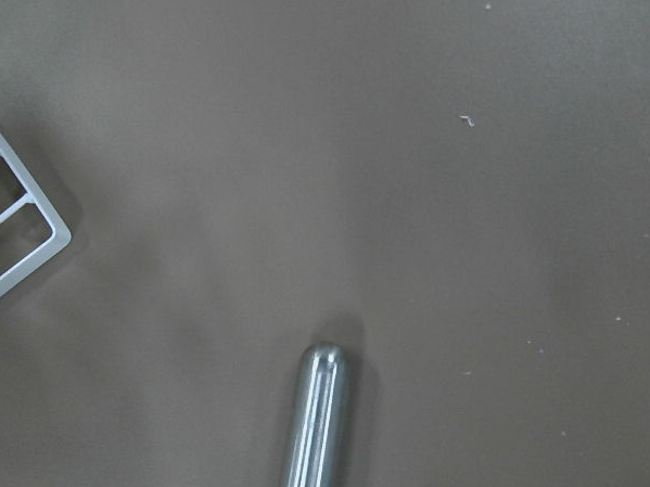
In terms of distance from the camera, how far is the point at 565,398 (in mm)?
232

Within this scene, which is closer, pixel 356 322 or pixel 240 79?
pixel 356 322

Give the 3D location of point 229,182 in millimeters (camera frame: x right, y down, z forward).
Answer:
(-49, -31, 258)

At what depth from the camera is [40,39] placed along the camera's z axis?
27.7cm

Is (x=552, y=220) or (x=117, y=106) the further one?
(x=117, y=106)

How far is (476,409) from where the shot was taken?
233 millimetres

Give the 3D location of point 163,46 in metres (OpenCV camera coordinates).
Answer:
(-0.088, -0.107, 0.273)

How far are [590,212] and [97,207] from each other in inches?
9.73

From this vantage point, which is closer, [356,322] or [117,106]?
[356,322]

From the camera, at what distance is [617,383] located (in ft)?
0.76

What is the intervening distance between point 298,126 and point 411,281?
0.322 ft

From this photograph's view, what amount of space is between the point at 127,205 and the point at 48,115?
0.07m

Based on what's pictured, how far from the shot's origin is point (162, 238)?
0.836ft

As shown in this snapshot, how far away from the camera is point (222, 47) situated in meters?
0.27

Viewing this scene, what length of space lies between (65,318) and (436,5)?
0.823 ft

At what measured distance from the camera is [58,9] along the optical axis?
0.28m

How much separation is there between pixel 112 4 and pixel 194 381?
21.0 centimetres

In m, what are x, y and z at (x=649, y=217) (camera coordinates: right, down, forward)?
(0.156, -0.013, 0.245)

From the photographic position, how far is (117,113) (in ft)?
0.88

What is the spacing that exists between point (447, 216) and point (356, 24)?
0.375 feet

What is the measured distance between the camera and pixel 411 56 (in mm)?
265
